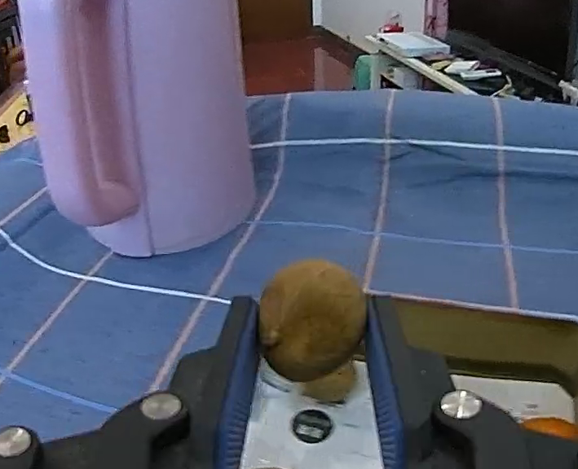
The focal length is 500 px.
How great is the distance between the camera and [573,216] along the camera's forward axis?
12.84 inches

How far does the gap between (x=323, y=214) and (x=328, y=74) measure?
3.118 metres

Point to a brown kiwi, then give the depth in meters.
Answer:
(314, 317), 0.109 meters

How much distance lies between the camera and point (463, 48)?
1.885m

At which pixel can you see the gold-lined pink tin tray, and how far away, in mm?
[497, 333], 211 mm

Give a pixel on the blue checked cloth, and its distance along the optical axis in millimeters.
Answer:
(488, 199), 348 millimeters

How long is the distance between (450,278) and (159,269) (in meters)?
0.185

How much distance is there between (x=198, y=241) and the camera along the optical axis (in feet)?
1.114

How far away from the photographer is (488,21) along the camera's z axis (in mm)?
1688

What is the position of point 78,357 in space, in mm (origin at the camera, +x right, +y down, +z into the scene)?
(-115, 69, 251)

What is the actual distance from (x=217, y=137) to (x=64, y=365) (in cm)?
17.2

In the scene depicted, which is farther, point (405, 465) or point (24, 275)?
point (24, 275)

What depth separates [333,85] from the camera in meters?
3.101

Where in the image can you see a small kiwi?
(332, 383)

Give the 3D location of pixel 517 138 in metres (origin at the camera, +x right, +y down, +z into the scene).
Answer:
(0.178, -0.072, 0.354)

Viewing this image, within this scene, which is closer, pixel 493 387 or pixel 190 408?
pixel 190 408

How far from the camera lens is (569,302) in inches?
10.42

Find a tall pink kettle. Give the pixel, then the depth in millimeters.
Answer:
(142, 84), 270 millimeters

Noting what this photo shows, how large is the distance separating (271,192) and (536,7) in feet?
4.967

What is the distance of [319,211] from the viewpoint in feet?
1.200

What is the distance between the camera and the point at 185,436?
79mm

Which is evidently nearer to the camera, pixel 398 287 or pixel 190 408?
pixel 190 408
